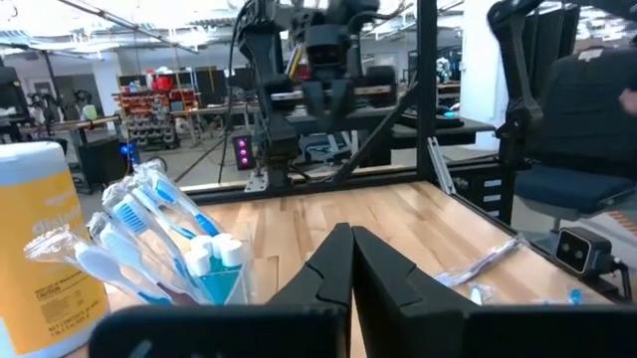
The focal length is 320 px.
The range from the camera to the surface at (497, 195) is 0.807 metres.
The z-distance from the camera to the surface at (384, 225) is 0.566 metres.
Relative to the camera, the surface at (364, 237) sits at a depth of 0.095 metres.
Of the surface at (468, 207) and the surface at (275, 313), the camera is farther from the surface at (468, 207).
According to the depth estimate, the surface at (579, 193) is 1.385 metres from the camera.
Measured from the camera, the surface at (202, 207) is 0.718 metres away.
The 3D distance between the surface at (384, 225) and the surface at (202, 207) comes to 0.406 metres.
